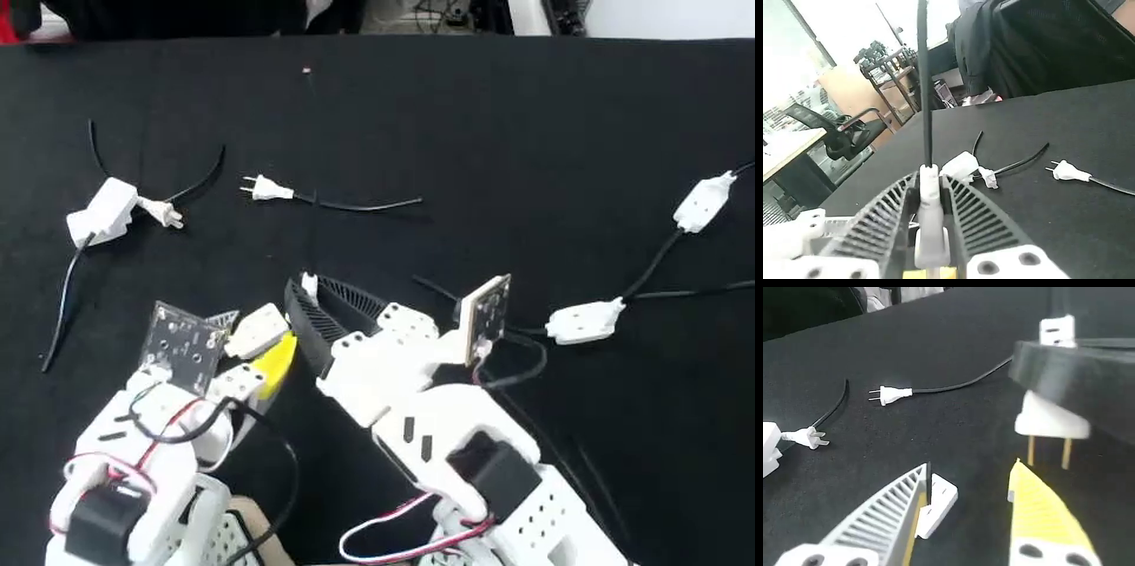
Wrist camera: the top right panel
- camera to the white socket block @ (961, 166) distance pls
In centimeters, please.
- about 41.1 cm
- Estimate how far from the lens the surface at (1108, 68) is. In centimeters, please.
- about 63.4 cm
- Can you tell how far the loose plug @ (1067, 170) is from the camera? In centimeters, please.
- about 33.1 cm
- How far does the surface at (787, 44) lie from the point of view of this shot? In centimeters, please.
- about 232.5 cm
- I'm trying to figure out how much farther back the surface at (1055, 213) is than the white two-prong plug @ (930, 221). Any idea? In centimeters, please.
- about 17.4 cm
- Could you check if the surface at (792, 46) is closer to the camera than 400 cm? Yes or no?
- yes
